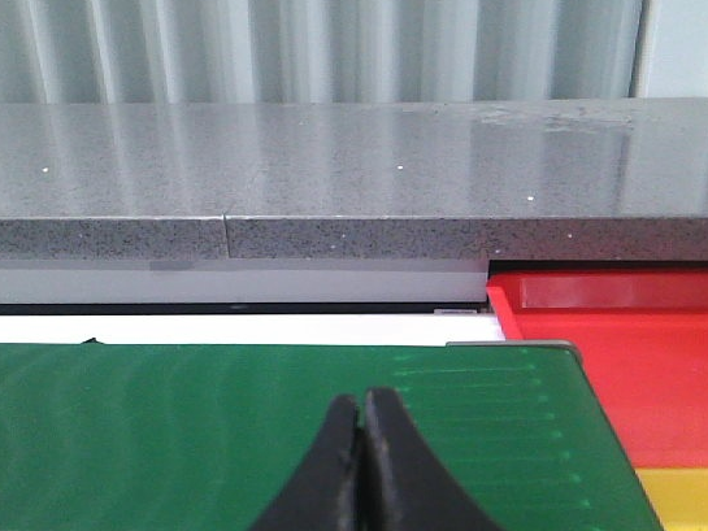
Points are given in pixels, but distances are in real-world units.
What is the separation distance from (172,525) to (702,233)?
44.5 cm

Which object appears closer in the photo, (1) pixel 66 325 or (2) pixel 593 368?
(2) pixel 593 368

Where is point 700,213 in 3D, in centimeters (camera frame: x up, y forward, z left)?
(4.1, 50.7, -27.7)

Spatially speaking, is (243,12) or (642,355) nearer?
(642,355)

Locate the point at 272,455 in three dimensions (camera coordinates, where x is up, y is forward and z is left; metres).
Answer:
(-0.087, 0.294, 0.038)

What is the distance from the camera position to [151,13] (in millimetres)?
968

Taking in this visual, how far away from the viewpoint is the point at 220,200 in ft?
1.893

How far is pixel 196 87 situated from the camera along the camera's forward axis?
1.006m

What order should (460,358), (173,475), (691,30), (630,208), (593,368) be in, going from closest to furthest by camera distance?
1. (173,475)
2. (460,358)
3. (593,368)
4. (630,208)
5. (691,30)

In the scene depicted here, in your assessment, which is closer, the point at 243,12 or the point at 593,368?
the point at 593,368

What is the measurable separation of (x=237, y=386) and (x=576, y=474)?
17.7cm

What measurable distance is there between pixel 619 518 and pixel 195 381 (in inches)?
8.68

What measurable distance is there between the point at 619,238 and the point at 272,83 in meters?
0.651

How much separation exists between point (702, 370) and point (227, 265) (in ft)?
1.260

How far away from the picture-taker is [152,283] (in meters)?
0.578

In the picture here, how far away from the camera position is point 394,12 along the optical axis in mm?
949

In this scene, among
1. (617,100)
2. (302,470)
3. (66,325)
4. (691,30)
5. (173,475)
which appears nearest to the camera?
(302,470)

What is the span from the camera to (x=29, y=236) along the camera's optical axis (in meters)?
0.554

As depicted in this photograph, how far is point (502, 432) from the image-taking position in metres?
0.304

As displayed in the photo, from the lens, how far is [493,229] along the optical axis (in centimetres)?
51.7

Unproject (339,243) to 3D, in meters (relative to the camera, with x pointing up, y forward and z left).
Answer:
(0.019, 0.534, 0.012)

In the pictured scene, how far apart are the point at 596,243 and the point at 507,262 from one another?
7.3cm

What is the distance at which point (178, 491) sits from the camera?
0.275m
